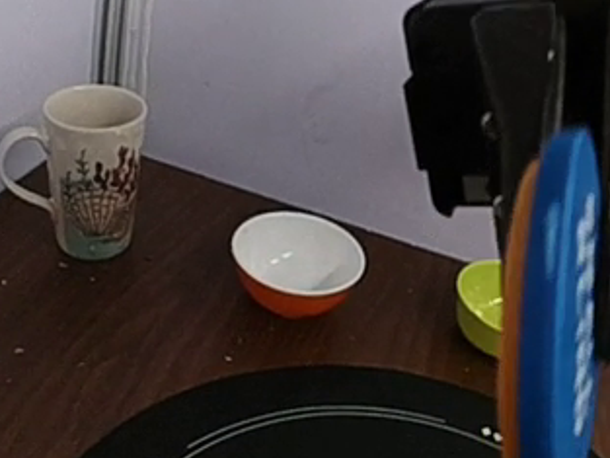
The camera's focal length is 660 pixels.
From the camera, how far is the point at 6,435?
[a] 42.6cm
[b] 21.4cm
[a] 42.6cm

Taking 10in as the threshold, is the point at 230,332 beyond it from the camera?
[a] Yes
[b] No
[a] Yes

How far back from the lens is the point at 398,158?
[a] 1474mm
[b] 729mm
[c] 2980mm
[b] 729mm

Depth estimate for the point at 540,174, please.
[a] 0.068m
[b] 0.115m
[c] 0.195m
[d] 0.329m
[a] 0.068m

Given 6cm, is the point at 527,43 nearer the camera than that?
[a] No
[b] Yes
[a] No

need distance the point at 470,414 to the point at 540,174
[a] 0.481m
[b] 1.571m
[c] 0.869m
[a] 0.481m

